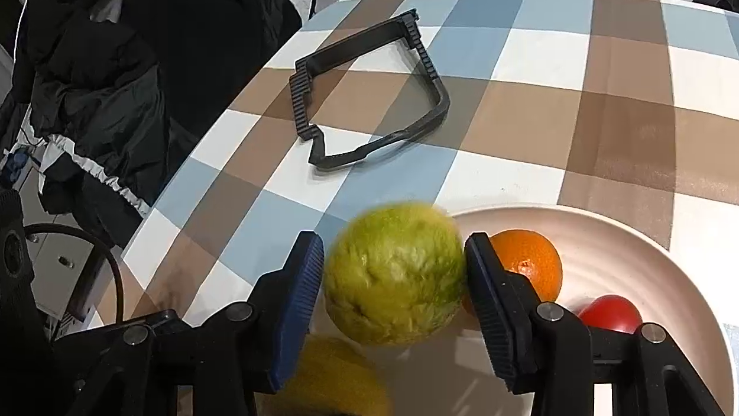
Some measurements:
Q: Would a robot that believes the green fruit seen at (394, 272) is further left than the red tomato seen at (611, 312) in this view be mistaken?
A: no
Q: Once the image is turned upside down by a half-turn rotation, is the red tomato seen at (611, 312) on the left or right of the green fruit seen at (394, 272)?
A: left
